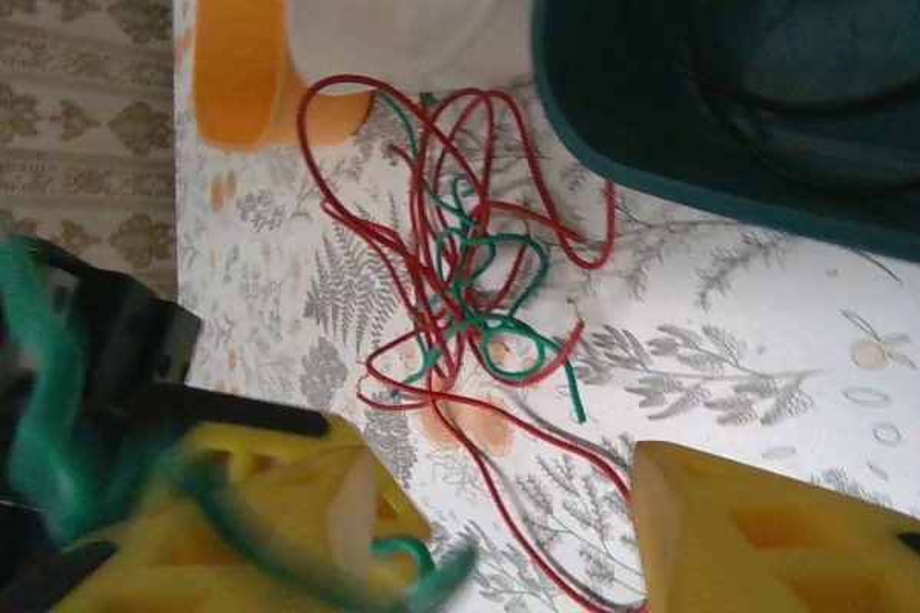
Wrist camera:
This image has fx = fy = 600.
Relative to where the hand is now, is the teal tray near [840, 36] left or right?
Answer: Pretty sure it's right.
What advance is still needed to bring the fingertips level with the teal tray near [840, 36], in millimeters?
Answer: I'd say 115 mm.
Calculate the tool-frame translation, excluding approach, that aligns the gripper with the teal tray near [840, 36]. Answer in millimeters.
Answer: It's 102 mm to the right and 53 mm up.
